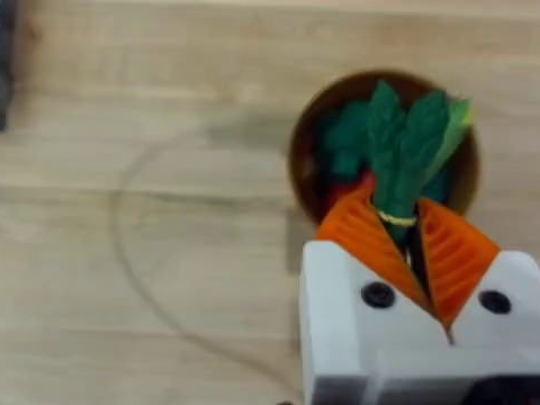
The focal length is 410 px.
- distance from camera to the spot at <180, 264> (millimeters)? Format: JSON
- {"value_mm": 391}
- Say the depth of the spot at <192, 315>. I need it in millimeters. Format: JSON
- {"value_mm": 387}
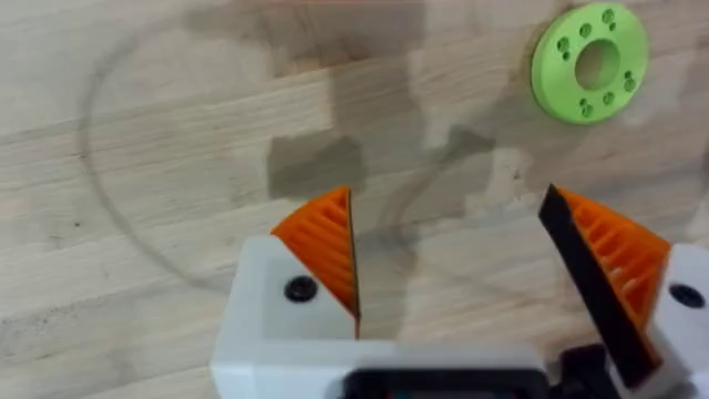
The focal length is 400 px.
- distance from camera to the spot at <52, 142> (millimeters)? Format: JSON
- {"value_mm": 299}
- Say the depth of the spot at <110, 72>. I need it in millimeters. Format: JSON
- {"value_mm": 291}
